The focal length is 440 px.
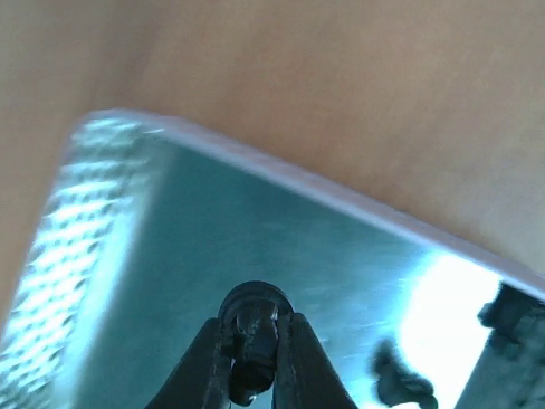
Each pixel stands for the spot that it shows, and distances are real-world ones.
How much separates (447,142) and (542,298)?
6.5 centimetres

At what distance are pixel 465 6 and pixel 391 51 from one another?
0.029 metres

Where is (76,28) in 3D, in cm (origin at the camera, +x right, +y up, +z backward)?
(-8.1, 7.3, -17.3)

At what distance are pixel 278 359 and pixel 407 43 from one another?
5.04 inches

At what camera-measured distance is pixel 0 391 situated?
0.649ft

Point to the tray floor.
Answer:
(140, 286)

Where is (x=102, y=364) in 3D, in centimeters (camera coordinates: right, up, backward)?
(-7.4, -7.0, -19.0)

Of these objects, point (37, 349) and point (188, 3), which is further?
point (37, 349)

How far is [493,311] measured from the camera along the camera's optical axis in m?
0.166

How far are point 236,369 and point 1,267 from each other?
6.36 inches

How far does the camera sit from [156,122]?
0.173 meters

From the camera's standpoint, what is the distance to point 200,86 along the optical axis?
170 mm

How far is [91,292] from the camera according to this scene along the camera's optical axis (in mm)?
186

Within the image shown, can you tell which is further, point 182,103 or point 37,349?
point 37,349

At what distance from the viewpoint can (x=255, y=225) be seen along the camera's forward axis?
6.81 inches

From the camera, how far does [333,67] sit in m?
0.163

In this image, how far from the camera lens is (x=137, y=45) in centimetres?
17.1
